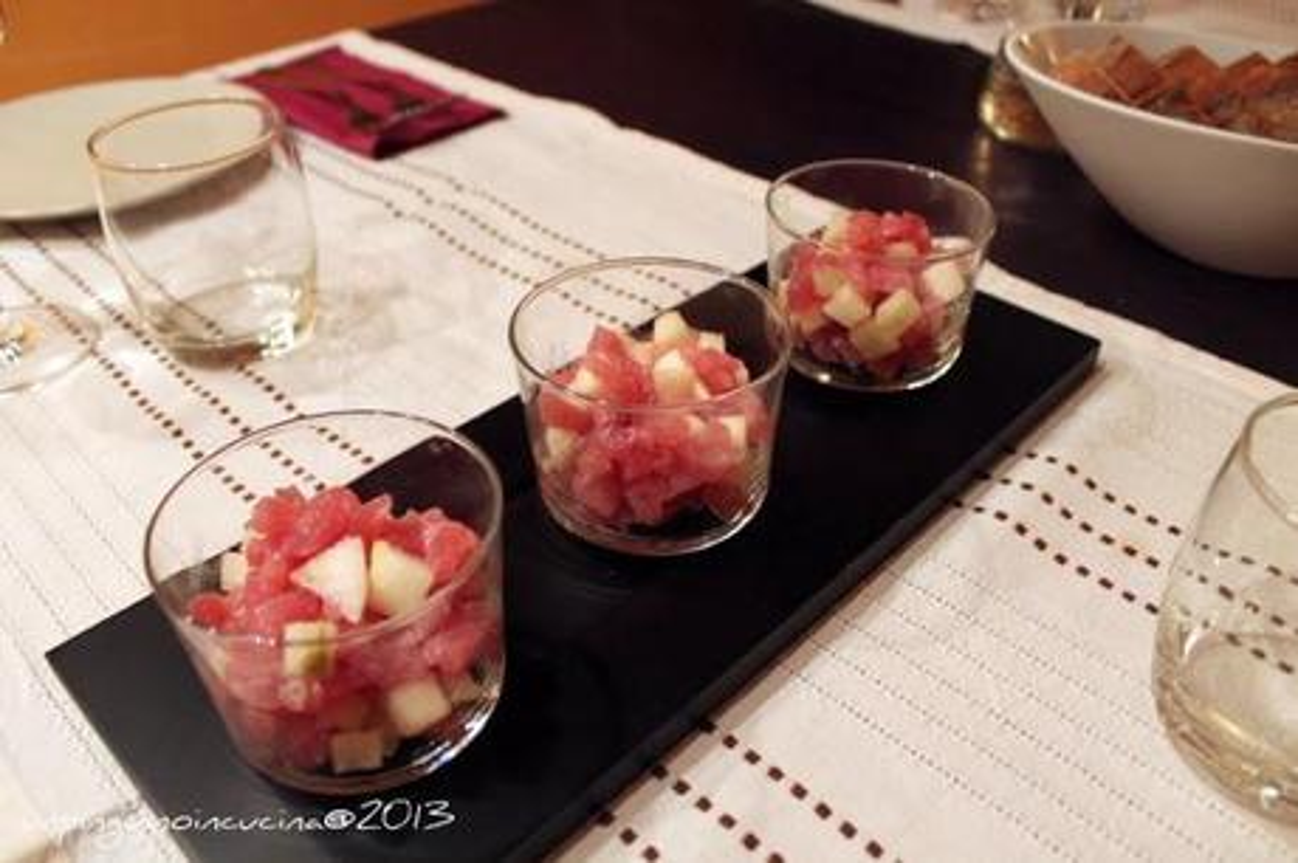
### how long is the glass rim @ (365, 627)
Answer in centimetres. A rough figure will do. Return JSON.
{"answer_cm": 9}

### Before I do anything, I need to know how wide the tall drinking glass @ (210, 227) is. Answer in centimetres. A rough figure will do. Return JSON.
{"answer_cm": 9}

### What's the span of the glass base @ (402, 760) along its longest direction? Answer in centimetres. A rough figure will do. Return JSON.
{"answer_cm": 6}

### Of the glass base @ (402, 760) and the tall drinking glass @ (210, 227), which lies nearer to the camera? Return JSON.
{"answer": "glass base"}

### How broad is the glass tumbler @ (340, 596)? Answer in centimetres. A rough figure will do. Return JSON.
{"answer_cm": 9}

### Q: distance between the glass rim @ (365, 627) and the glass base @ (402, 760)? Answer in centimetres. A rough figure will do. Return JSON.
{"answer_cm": 4}

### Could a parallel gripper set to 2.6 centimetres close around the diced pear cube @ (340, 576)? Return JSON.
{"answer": true}

